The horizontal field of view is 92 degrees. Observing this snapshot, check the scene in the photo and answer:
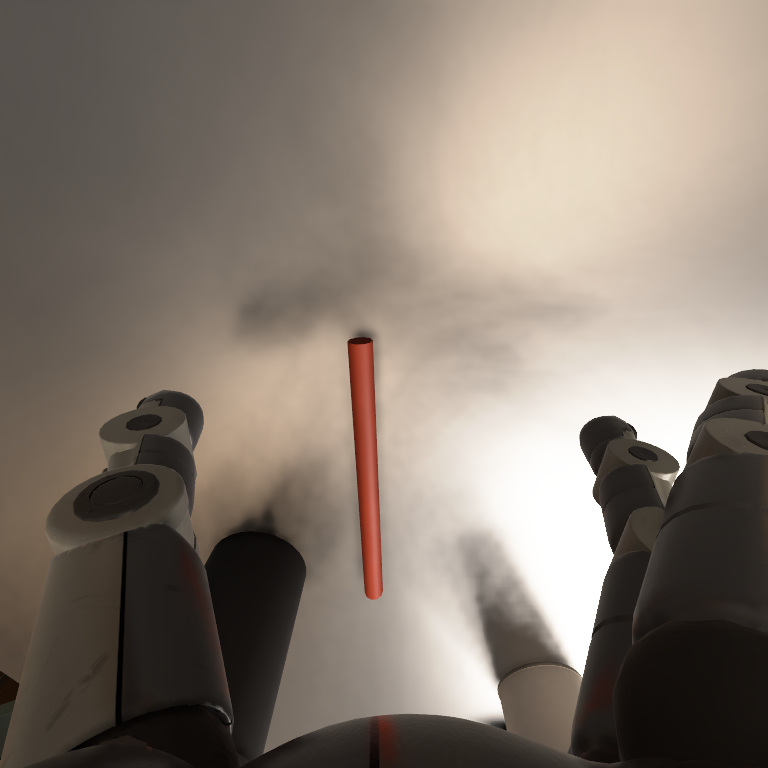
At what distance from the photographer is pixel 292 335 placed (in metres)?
0.21

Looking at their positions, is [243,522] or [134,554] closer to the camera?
[134,554]

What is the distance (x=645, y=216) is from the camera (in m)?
0.18

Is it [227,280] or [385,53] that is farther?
[227,280]

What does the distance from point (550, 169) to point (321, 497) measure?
9.16 inches

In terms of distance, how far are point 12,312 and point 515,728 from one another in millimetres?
462

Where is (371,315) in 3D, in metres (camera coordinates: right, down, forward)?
(-0.007, -0.038, 0.205)

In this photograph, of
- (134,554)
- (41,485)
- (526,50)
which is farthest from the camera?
(41,485)

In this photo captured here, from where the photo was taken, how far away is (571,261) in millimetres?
192

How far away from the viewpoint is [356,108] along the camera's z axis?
167 millimetres

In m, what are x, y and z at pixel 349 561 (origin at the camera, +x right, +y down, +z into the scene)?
(-0.026, 0.135, 0.282)

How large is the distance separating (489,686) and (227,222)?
1.417 ft

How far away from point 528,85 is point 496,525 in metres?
0.25

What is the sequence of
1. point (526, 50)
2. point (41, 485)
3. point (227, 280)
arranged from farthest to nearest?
point (41, 485) → point (227, 280) → point (526, 50)

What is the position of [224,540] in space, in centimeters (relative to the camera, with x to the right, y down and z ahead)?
(-11.7, 11.4, 27.1)

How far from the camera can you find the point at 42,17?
0.16 m

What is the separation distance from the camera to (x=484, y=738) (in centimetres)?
3.1

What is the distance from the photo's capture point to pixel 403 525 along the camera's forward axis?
0.27 metres

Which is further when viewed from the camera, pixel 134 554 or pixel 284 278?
pixel 284 278

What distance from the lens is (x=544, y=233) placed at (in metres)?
0.19

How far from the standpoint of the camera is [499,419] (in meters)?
0.23

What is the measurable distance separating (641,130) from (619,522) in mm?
174

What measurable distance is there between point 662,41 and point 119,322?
0.962 feet
